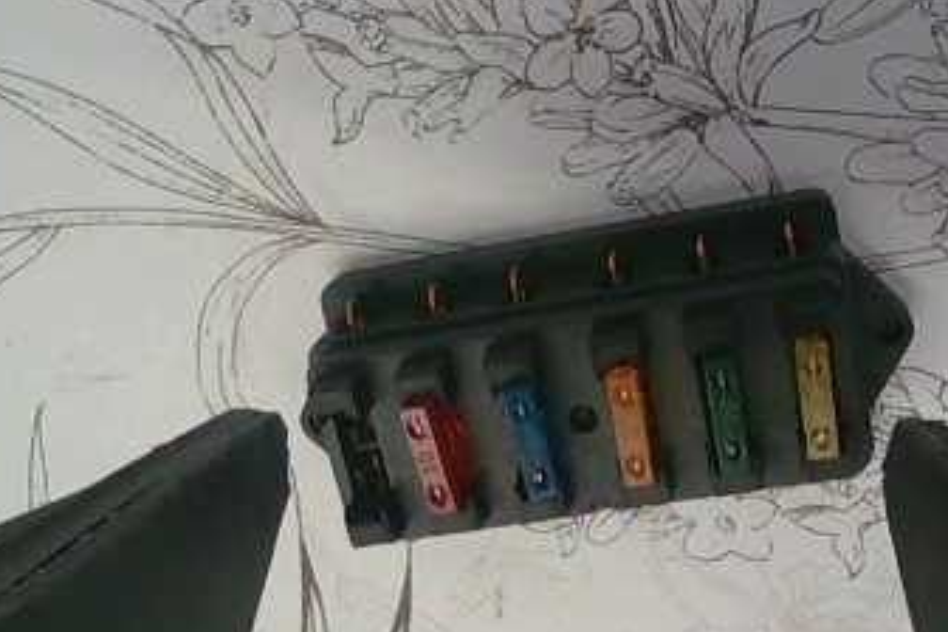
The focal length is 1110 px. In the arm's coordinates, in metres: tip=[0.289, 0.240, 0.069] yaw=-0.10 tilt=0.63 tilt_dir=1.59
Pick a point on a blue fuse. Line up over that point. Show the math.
Blue fuse: pixel (540, 483)
Going straight down, the gripper lands at: (585, 371)
Offset right in the image ~ -0.006 m
Offset up in the image ~ -0.017 m
Image right, in the arm's axes = (cos(yaw), sin(yaw)) = (cos(-0.10), sin(-0.10)) = (0.995, -0.100)
Image up, in the arm's axes = (-sin(yaw), cos(yaw)) = (0.100, 0.995)
Move = offset right * image right + offset up * image up = -0.006 * (0.995, -0.100) + (-0.017) * (0.100, 0.995) = (-0.008, -0.016) m
Target = tip + move = (0.289, 0.240) + (-0.008, -0.016) = (0.281, 0.224) m
Distance to move = sqrt((-0.008)**2 + (-0.016)**2) = 0.018 m
Already lined up (within 0.02 m)? 0.018 < 0.02, so yes
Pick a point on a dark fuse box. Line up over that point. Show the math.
Dark fuse box: pixel (689, 356)
Going straight down, the gripper lands at: (585, 371)
Offset right in the image ~ 0.018 m
Offset up in the image ~ 0.004 m
Image right, in the arm's axes = (cos(yaw), sin(yaw)) = (cos(-0.10), sin(-0.10)) = (0.995, -0.100)
Image up, in the arm's axes = (-sin(yaw), cos(yaw)) = (0.100, 0.995)
Move = offset right * image right + offset up * image up = 0.018 * (0.995, -0.100) + 0.004 * (0.100, 0.995) = (0.018, 0.002) m
Target = tip + move = (0.289, 0.240) + (0.018, 0.002) = (0.307, 0.242) m
Distance to move = sqrt(0.018**2 + 0.002**2) = 0.018 m
Already lined up (within 0.02 m)? 0.018 < 0.02, so yes
